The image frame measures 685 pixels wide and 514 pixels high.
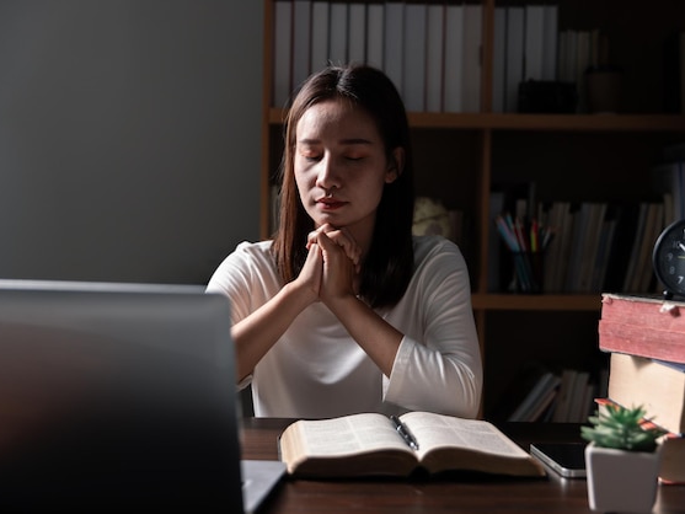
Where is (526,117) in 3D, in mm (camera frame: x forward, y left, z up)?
(2402, -475, 360)

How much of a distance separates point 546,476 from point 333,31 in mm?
1643

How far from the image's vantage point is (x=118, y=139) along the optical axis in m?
2.77

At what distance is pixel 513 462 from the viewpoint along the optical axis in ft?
3.49

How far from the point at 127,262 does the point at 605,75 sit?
1462mm

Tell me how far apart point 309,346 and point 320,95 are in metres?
0.46

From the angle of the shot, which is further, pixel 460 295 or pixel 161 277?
pixel 161 277

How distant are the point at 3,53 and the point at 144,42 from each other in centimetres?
42

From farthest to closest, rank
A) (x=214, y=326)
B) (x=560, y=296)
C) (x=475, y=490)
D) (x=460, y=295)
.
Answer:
(x=560, y=296), (x=460, y=295), (x=475, y=490), (x=214, y=326)

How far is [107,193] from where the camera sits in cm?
278

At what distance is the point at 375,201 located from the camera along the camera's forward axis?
5.62 ft

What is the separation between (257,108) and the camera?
2773 mm

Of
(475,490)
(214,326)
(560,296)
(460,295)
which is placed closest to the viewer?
(214,326)

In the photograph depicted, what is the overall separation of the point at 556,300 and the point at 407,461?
145 centimetres

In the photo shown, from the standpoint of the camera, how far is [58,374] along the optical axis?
2.47ft

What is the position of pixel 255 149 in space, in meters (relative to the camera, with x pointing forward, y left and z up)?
(2.79, 0.26, 0.32)

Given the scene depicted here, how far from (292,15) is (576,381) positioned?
1.24 metres

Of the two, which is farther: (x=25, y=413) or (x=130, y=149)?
(x=130, y=149)

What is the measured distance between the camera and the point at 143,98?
109 inches

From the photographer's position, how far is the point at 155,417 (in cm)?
74

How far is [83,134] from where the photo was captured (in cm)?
277

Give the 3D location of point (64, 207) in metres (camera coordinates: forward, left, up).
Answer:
(2.78, 0.83, 0.15)

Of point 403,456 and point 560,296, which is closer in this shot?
point 403,456
